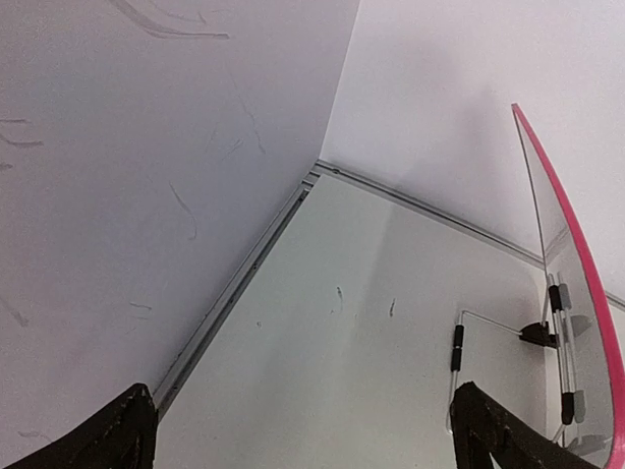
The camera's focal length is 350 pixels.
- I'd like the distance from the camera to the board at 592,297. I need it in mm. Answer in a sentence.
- The range from the camera to the board at 592,297 is 116 mm.
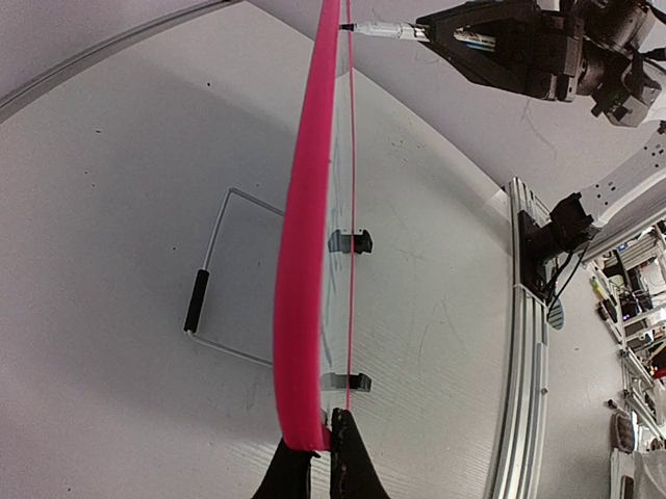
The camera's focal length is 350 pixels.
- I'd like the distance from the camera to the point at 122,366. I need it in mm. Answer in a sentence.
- The range from the camera to the point at 122,366 is 233 mm.
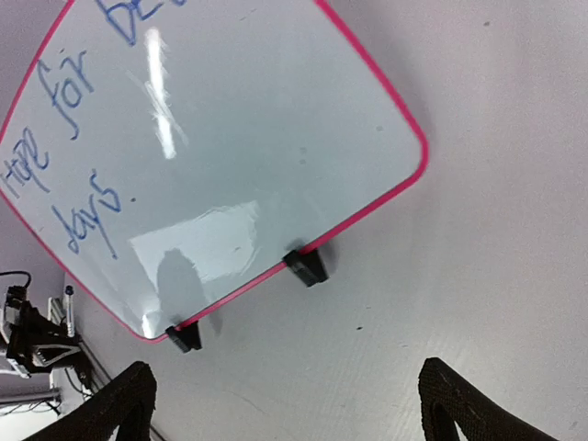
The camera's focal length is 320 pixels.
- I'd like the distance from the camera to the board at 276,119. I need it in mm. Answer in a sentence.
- The range from the camera to the board at 276,119 is 203 mm.
